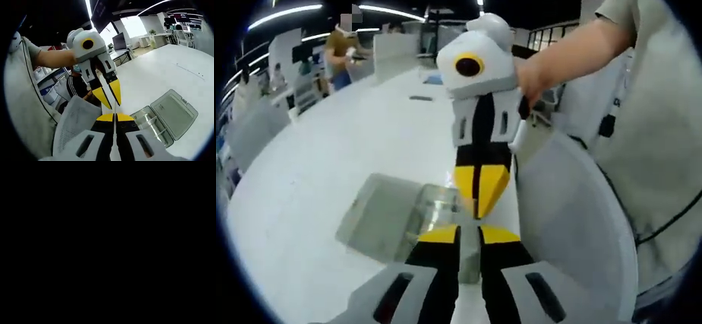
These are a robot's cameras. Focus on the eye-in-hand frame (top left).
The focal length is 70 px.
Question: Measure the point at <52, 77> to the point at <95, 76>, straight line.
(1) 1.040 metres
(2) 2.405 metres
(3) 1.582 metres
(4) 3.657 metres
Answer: 2

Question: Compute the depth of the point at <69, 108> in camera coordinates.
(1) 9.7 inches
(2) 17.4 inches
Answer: 1

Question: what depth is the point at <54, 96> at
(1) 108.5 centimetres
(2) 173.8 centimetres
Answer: 1

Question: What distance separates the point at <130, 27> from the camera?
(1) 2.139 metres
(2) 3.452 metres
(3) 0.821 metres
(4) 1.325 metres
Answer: 2

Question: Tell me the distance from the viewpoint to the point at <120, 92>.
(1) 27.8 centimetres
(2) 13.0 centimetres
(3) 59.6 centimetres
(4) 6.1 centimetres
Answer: 2

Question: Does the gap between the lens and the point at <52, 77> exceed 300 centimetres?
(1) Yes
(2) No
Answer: 2

